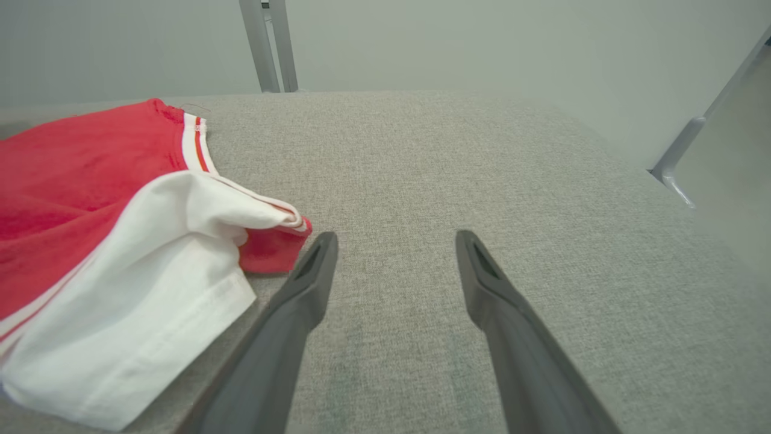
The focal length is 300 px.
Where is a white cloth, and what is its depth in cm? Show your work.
Position in the image: (156, 293)
Opposite edges: (91, 254), (203, 350)
Size in the image = sqrt((203 - 91)^2 + (350 - 254)^2) = 148 px
True size: about 5.5 cm
Depth = focal length * true size / size in the image = 300 * 5.5 / 148 = 11.1 cm
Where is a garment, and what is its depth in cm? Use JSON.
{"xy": [132, 229], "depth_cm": 11.1}
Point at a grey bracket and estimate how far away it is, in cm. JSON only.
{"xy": [676, 152], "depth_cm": 78.2}
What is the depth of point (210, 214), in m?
0.122
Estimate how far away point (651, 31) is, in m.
0.611
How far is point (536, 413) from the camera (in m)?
0.056
